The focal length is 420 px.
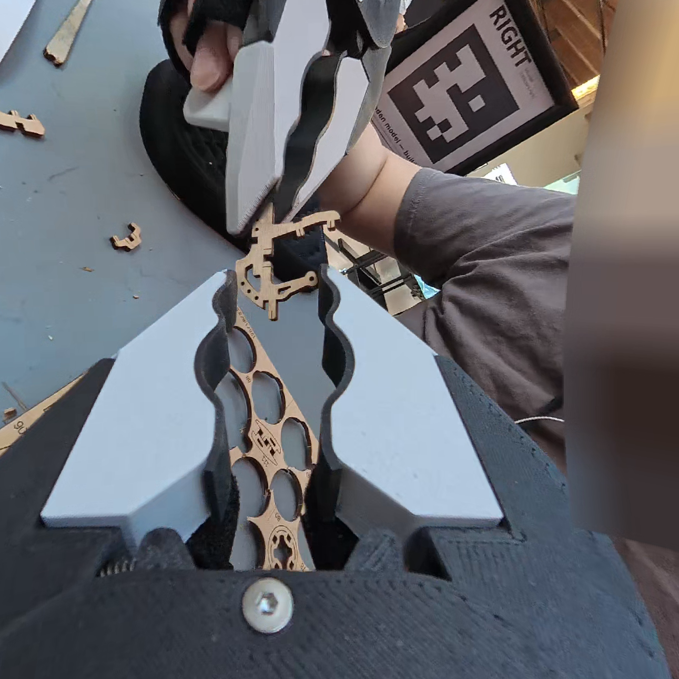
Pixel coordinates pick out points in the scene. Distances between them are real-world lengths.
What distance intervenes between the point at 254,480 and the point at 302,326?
127 millimetres

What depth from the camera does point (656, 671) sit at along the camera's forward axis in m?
0.056

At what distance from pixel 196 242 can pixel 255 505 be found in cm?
14.2

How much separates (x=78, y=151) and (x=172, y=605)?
195 millimetres

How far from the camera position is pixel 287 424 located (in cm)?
24.5

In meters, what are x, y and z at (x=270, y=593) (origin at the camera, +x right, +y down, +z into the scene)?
(-0.009, 0.031, 0.054)

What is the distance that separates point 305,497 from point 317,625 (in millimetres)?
186

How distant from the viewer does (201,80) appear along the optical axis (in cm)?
16.2

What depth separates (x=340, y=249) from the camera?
101.56 inches

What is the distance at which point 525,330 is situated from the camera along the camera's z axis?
36.9 cm

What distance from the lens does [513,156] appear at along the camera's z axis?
5.078m

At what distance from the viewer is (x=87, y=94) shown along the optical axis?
0.616ft

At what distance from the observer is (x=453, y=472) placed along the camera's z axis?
75 millimetres

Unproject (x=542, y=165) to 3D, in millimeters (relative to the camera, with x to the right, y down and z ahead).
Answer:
(2238, -1993, 5052)

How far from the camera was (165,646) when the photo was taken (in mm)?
47

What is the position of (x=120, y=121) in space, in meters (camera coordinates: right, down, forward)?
(-0.118, -0.117, 0.204)

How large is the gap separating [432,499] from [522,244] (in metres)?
0.377

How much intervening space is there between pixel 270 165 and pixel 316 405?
17.4cm
